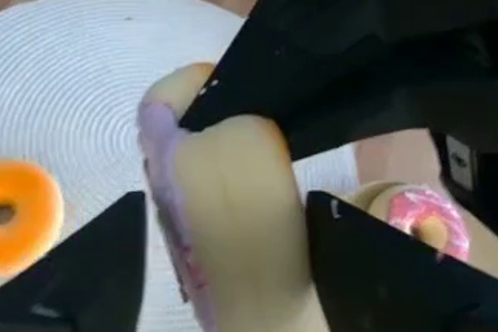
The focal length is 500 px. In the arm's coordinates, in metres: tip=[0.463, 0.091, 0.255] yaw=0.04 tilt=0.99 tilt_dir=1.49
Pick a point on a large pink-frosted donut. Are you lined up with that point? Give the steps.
Large pink-frosted donut: pixel (224, 229)
Spot straight below the gripper: (237, 219)
Gap right in the picture: about -0.004 m
Gap up in the picture: about -0.004 m
Picture right, in the arm's axes = (cos(yaw), sin(yaw)) = (cos(0.04), sin(0.04)) = (0.999, 0.040)
Picture up, in the arm's axes = (-sin(yaw), cos(yaw)) = (-0.040, 0.999)
Move = gap right * picture right + gap up * picture up = -0.004 * (0.999, 0.040) + (-0.004) * (-0.040, 0.999) = (-0.004, -0.004) m
New position = tip + move = (0.463, 0.091) + (-0.004, -0.004) = (0.459, 0.087) m
Distance to move = sqrt((-0.004)^2 + (-0.004)^2) = 0.006 m
Lined up (within 0.02 m)? 0.006 < 0.02, so yes
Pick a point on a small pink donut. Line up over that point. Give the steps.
Small pink donut: pixel (420, 216)
Spot straight below the gripper: (237, 219)
Gap right in the picture: about 0.213 m
Gap up in the picture: about 0.129 m
Picture right, in the arm's axes = (cos(yaw), sin(yaw)) = (cos(0.04), sin(0.04)) = (0.999, 0.040)
Picture up, in the arm's axes = (-sin(yaw), cos(yaw)) = (-0.040, 0.999)
Move = gap right * picture right + gap up * picture up = 0.213 * (0.999, 0.040) + 0.129 * (-0.040, 0.999) = (0.208, 0.137) m
New position = tip + move = (0.463, 0.091) + (0.208, 0.137) = (0.671, 0.228) m
Distance to move = sqrt(0.208^2 + 0.137^2) = 0.249 m
Lined up to begin with (within 0.02 m)? 0.249 >= 0.02, so no
